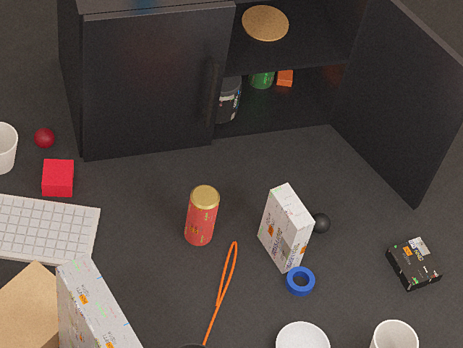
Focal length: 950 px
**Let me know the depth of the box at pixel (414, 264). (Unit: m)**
It's roughly 1.78 m from the lens.

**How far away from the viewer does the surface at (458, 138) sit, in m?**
2.01 m.

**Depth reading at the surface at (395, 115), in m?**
Its depth is about 1.79 m.

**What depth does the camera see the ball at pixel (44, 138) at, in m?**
Estimated at 1.83 m.

